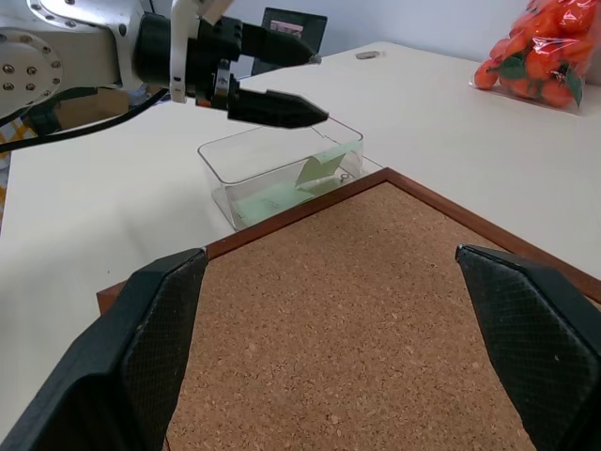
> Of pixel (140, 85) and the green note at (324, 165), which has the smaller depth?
Depth-wise, of pixel (140, 85) and the green note at (324, 165), the nearer is pixel (140, 85).
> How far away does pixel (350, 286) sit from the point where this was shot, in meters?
Along the camera's viewing axis, pixel (350, 286) is 0.265 meters out.
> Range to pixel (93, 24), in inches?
Measured from the camera, pixel (93, 24) is 9.7 inches away.
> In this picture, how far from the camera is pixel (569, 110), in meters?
The camera sees pixel (569, 110) at a depth of 0.478 meters.
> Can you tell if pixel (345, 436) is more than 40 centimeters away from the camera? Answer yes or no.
no
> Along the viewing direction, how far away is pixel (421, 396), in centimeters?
From the lens, pixel (421, 396) is about 19.4 centimeters away.
